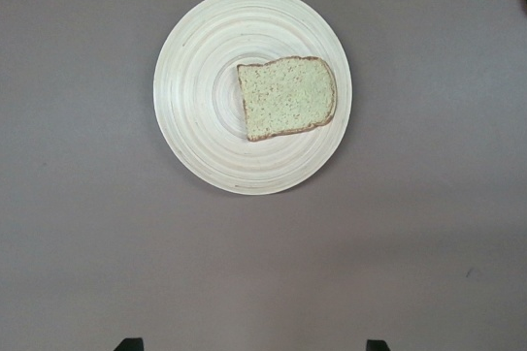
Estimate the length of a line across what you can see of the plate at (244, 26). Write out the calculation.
Actual size ≈ 30.4 cm
Opposite edges: (153, 91), (351, 91)
Size in the image = 351 - 153 = 198 px
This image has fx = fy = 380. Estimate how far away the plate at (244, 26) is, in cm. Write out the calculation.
Distance from the camera = focal length * actual size / size in the image = 380 * 30.4 / 198 = 58.3 cm
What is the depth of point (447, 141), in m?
0.62
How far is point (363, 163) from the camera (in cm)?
62.8
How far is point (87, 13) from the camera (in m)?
0.59
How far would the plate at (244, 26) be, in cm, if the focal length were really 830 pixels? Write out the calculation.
Distance from the camera = focal length * actual size / size in the image = 830 * 30.4 / 198 = 127.4 cm
